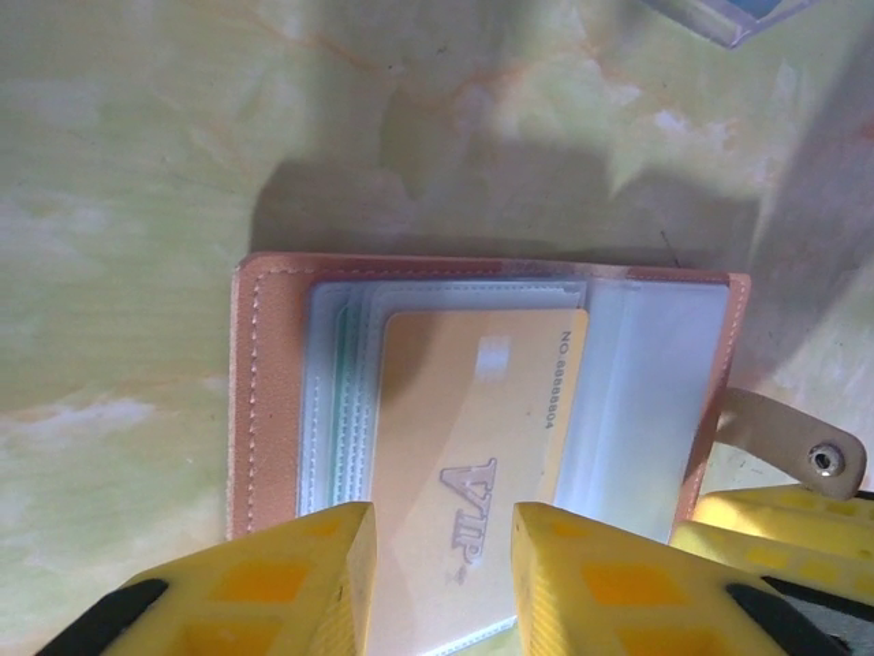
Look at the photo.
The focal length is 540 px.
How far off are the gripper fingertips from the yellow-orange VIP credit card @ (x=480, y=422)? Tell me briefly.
The yellow-orange VIP credit card @ (x=480, y=422) lies roughly 25 millimeters from the fingertips.
